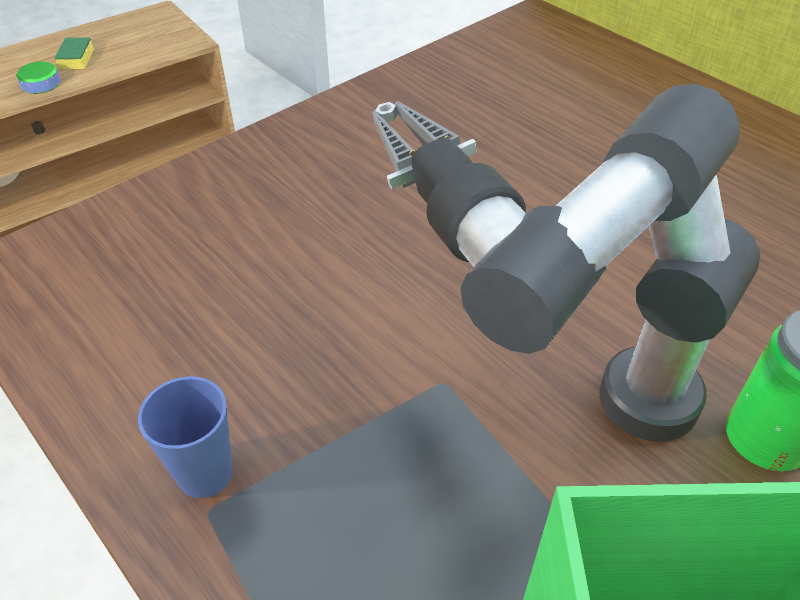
Q: Let me know the depth of the cup located at (186, 423).
A: approx. 28.0 inches
Q: How far away does the spot at (771, 593) sit from the point where this was shot?
A: approx. 23.0 inches
Q: Of the spot at (706, 270) and the nut located at (387, 111), which lies nearer to the camera?
A: the spot at (706, 270)
Q: Give me the depth of the spot at (673, 248).
A: approx. 24.1 inches
Q: Is the spot at (326, 171) nearer than 30 inches to the camera or not?
A: nope
Q: Would you say the spot at (429, 599) lies more than 47 inches from where the camera is?
A: nope
Q: So how far is the cup located at (186, 423) from the nut located at (387, 111)?
A: approx. 14.1 inches
Q: How far away does the spot at (554, 253) sit from the point where this was shot?
A: approx. 20.8 inches
